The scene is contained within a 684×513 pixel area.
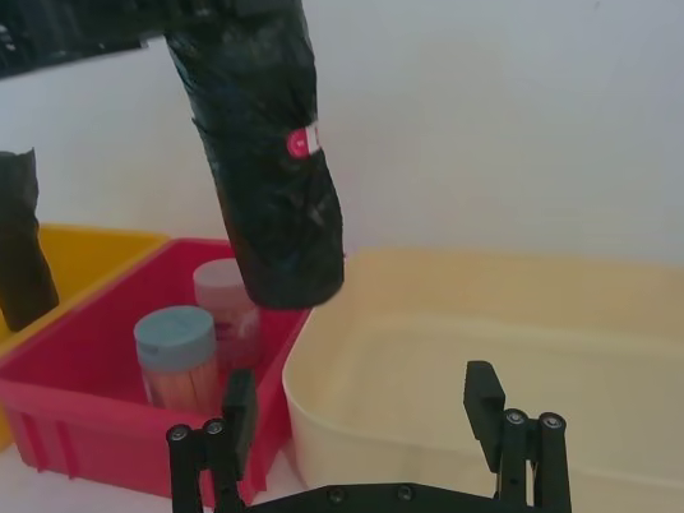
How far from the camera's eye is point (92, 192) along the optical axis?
573 millimetres

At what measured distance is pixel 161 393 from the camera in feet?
1.030

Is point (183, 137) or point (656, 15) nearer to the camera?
point (656, 15)

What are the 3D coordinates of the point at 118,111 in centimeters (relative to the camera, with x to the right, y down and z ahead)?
(-23.8, -15.4, 53.2)

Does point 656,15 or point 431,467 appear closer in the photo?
point 431,467

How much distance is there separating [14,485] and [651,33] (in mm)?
584

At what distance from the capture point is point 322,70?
0.482m

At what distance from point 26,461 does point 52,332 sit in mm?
84

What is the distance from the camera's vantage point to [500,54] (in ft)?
1.483

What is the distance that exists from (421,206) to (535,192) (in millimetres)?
110

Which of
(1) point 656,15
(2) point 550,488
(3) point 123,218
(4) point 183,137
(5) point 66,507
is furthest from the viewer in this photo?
(3) point 123,218

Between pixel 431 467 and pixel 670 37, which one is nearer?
pixel 431 467

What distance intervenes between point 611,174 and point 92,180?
0.544 m

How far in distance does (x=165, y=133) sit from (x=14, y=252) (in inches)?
7.46

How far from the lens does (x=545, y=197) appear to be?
0.490 metres

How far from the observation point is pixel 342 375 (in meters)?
0.411

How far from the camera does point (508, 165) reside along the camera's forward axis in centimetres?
48.5

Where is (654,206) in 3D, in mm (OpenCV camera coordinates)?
(295, -48, 475)

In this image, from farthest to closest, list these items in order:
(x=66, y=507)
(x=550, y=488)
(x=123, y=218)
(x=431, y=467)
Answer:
(x=123, y=218) → (x=66, y=507) → (x=431, y=467) → (x=550, y=488)

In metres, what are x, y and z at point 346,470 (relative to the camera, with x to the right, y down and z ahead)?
(0.002, 0.110, 0.256)

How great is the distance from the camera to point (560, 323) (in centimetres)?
46.2

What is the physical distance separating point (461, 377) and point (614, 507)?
19.0cm

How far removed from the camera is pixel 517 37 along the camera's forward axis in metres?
0.445
